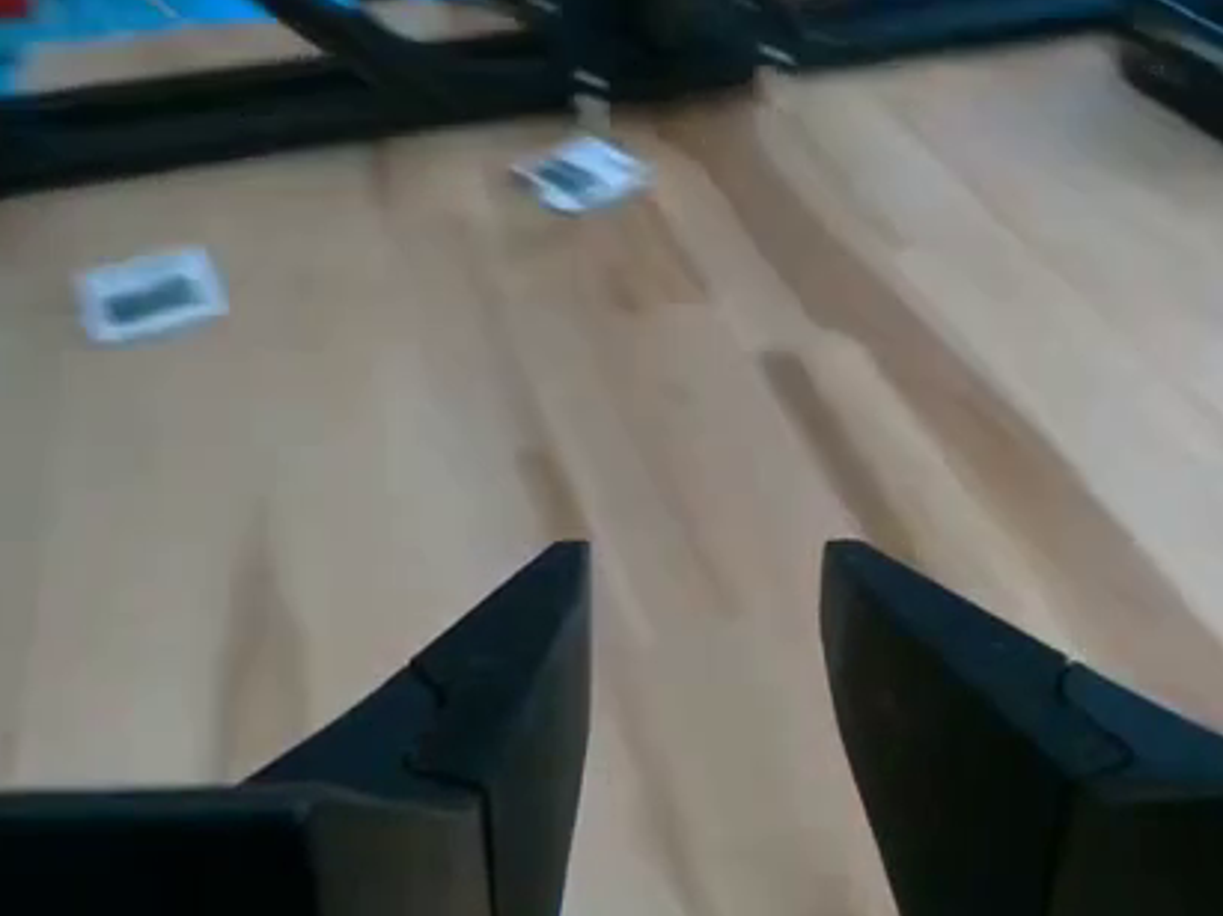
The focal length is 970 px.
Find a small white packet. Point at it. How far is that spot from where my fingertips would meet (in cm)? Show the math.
Where the fingertips would meet: at (719, 577), depth: about 10.9 cm
Small white packet: at (156, 292), depth: about 41.3 cm
Ahead = object depth - fingertip depth = 41.3 - 10.9 = 30.4 cm
Right of the fingertips: about -21.2 cm
Down from the fingertips: about -7.0 cm
Distance = sqrt(ahead^2 + right^2 + down^2) = sqrt(30.4^2 + (-21.2)^2 + (-7.0)^2) = 37.7 cm
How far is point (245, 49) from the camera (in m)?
0.579
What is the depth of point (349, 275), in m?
0.426
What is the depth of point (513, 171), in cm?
48.7
